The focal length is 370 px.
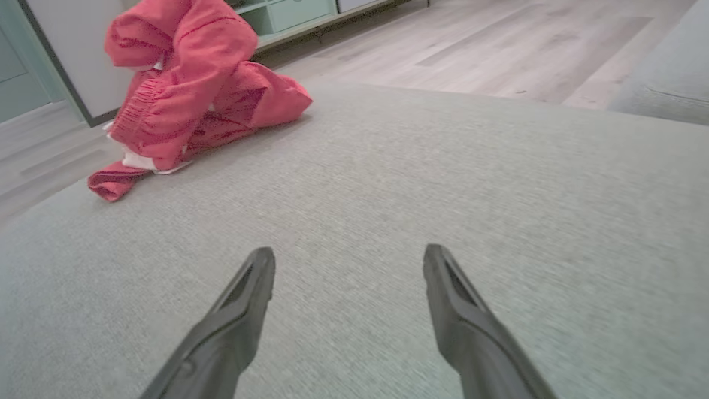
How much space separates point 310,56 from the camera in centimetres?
221.1

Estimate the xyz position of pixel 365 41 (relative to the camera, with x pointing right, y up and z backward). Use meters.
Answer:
(0.061, 0.940, -2.295)

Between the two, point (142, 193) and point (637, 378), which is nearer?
point (637, 378)

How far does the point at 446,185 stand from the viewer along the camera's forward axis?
0.796 ft

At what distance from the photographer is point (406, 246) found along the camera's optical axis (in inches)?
7.99

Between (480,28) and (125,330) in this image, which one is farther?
(480,28)

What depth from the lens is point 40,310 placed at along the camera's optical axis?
0.242 metres

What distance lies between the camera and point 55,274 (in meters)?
0.269

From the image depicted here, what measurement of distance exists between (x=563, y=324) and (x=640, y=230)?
7.4 centimetres

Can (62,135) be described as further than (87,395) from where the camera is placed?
Yes

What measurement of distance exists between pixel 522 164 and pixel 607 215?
2.60 inches

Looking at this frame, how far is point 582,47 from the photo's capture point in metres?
1.580

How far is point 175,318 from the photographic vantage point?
7.83 inches

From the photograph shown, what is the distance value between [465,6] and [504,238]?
2.859m

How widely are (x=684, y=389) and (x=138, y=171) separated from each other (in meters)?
0.405

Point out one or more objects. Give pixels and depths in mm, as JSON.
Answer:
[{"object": "garment", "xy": [189, 75], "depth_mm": 325}]

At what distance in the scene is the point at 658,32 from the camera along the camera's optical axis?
5.207ft

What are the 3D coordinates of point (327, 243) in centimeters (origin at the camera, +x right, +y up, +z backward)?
(-1.6, -2.6, -21.8)
